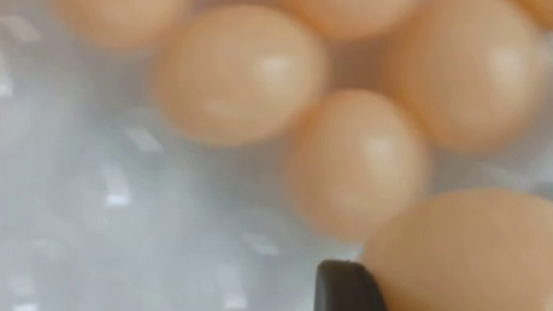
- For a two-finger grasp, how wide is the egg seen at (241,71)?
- 4.7 centimeters.
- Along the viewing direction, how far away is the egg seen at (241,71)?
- 20.7 centimeters.
